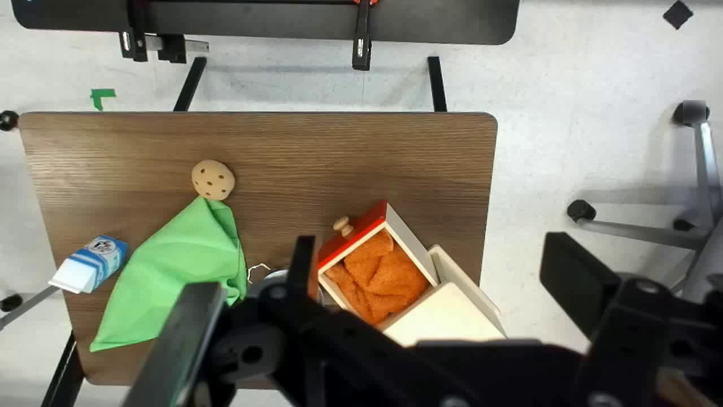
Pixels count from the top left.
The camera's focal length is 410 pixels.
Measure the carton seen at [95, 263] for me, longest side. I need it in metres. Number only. 0.094
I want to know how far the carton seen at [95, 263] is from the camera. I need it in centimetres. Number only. 52.0
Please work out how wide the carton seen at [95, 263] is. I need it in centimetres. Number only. 5.0
